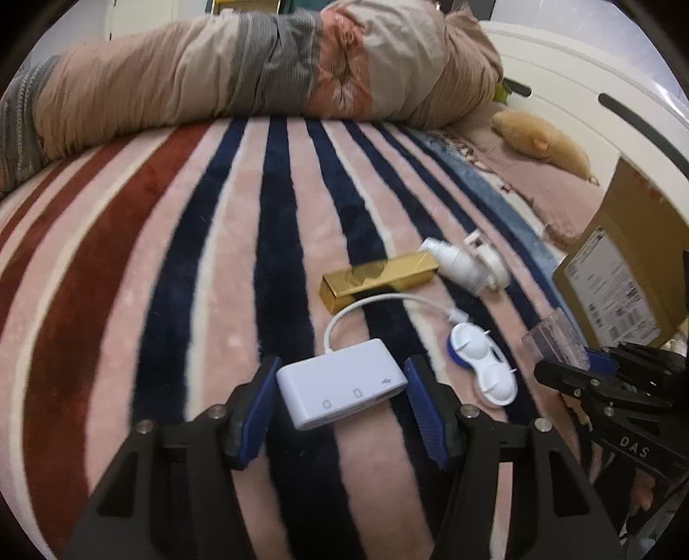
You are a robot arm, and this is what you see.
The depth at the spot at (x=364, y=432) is 117 millimeters.
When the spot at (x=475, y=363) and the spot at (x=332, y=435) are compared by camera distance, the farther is the spot at (x=475, y=363).
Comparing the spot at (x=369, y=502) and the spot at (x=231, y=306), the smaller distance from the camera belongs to the spot at (x=369, y=502).
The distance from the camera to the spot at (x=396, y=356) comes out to 149 millimeters.
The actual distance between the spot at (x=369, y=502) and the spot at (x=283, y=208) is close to 220 millimeters.
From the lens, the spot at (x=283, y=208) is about 218 millimeters away.
